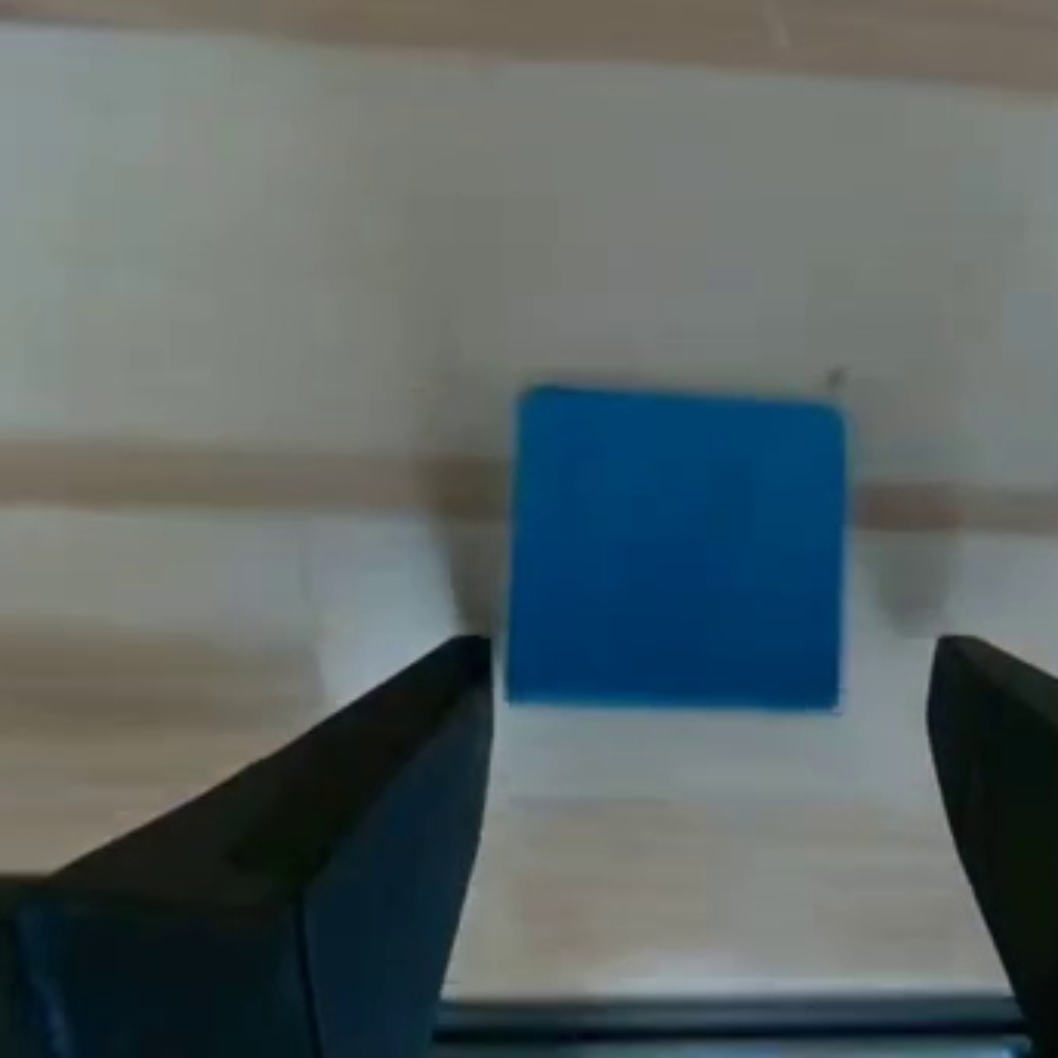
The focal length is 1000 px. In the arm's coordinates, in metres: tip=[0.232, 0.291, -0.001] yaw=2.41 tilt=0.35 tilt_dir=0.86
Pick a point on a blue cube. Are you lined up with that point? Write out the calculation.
Blue cube: at (677, 550)
Going straight down, the gripper lands at: (713, 658)
Error right in the image: about -0.006 m
Error up in the image: about 0.024 m
Image right, in the arm's axes = (cos(yaw), sin(yaw)) = (cos(2.41), sin(2.41)) = (-0.744, 0.668)
Image up, in the arm's axes = (-sin(yaw), cos(yaw)) = (-0.668, -0.744)
Move = error right * image right + error up * image up = -0.006 * (-0.744, 0.668) + 0.024 * (-0.668, -0.744) = (-0.012, -0.022) m
Target = tip + move = (0.232, 0.291) + (-0.012, -0.022) = (0.220, 0.269) m
Length of the move = sqrt((-0.012)^2 + (-0.022)^2) = 0.025 m
Lined up (within 0.02 m)? 0.025 >= 0.02, so no
